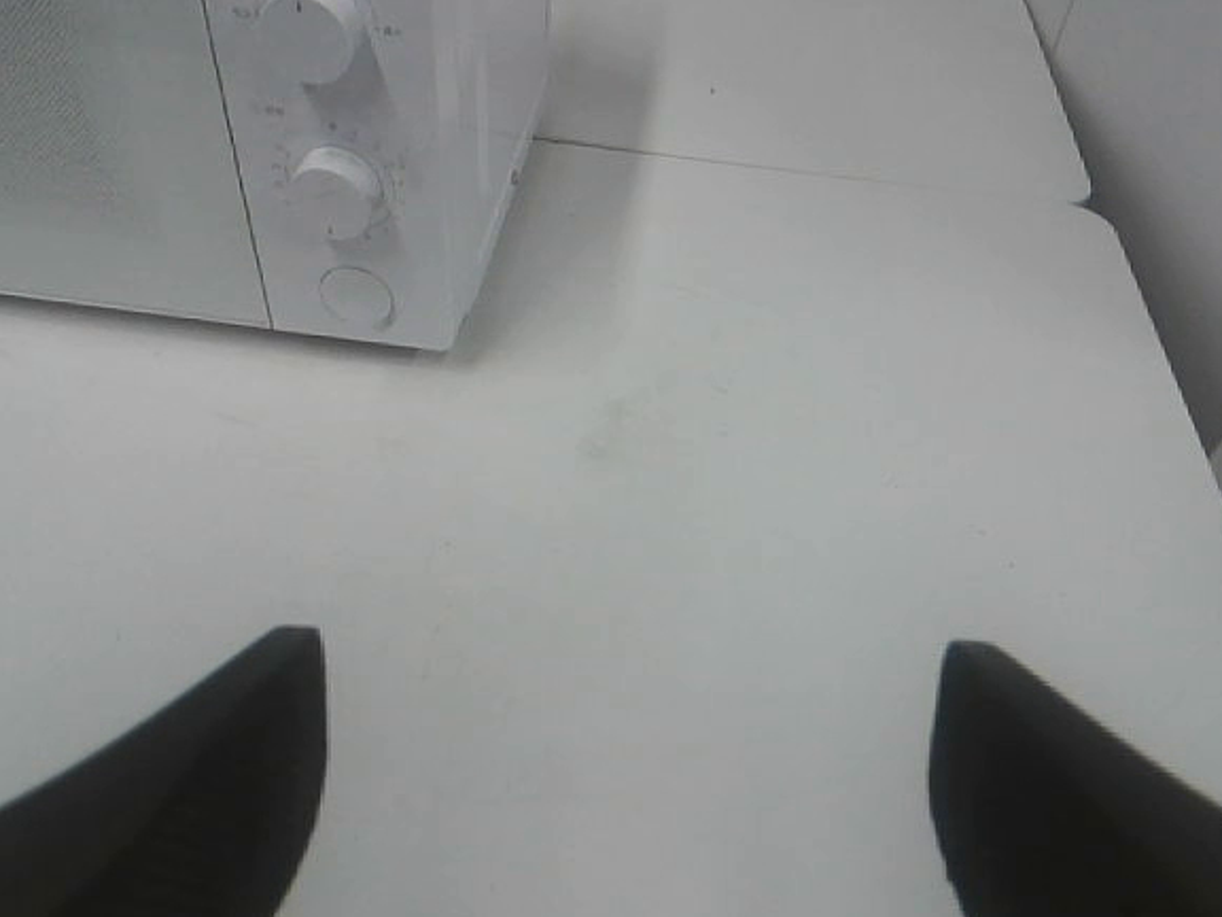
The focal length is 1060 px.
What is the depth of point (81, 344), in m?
0.537
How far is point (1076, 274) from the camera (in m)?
0.633
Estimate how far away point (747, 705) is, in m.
0.415
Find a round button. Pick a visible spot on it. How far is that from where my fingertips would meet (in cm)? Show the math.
Where the fingertips would meet: pixel (645, 708), depth ~ 12.0 cm
Round button: pixel (357, 296), depth ~ 51.3 cm
Ahead = object depth - fingertip depth = 51.3 - 12.0 = 39.3 cm
Right of the fingertips ~ -13.9 cm
Down from the fingertips ~ -9.7 cm
Straight-line distance = sqrt(ahead**2 + right**2 + down**2) = sqrt(39.3**2 + (-13.9)**2 + (-9.7)**2) = 42.8 cm
